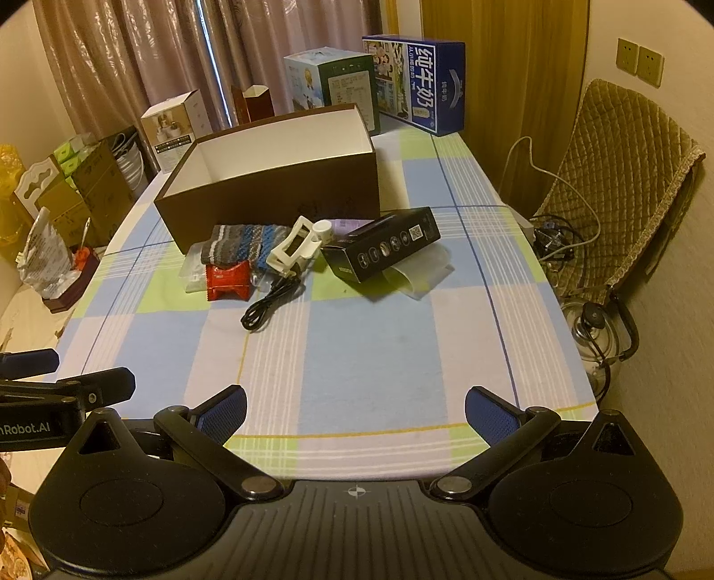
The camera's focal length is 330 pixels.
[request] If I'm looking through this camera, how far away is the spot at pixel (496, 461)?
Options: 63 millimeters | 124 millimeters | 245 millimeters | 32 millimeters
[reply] 63 millimeters
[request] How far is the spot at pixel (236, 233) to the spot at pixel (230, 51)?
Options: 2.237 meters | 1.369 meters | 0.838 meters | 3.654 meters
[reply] 1.369 meters
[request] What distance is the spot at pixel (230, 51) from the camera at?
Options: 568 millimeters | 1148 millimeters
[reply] 1148 millimeters
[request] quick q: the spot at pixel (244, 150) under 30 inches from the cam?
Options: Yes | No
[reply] Yes
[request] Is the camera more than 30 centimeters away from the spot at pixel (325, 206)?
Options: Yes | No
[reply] Yes
